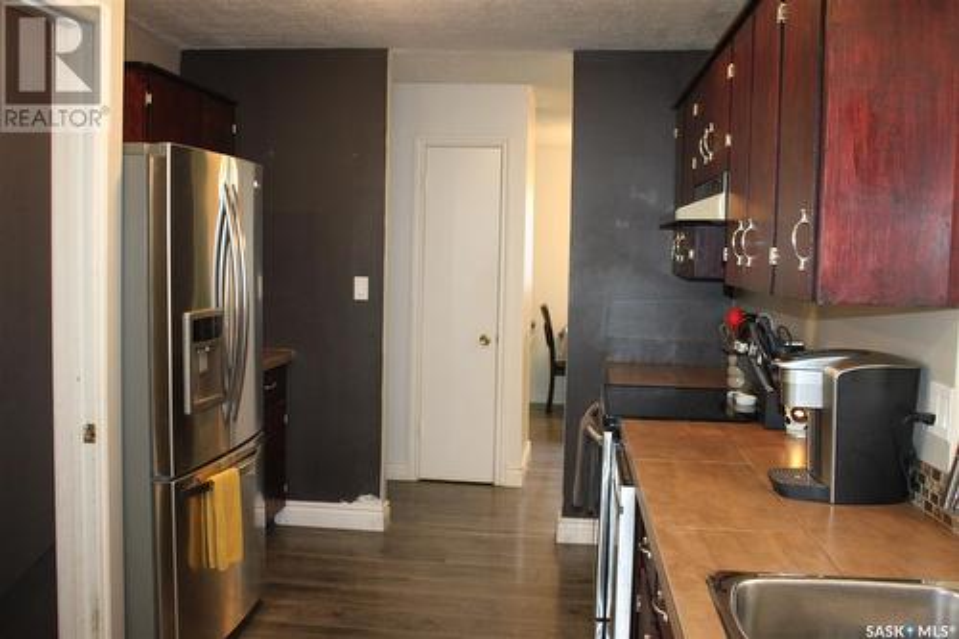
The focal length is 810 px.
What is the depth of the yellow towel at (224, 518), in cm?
285.2
